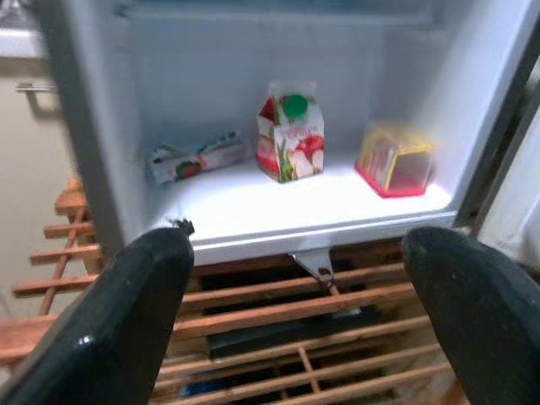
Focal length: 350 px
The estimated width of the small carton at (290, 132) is 80 mm.
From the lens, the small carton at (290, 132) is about 412 mm away.
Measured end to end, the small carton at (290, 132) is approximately 118 mm.
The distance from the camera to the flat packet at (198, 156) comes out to 428 mm.
